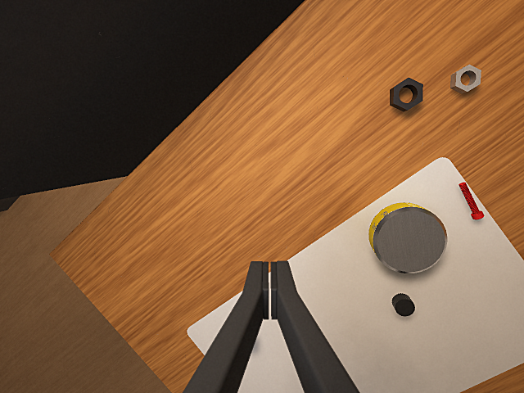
Left or right: where is the nut seen at <472, 75> relative to the jaws?
right
how far till the fingertips are even with the nut seen at <472, 75>
Report lengths in mm. Number only.
266
Which of the can and the cap has the smaller distance to the fingertips?
can
The nut seen at <415, 92> within 640 mm of the fingers' ends?
yep
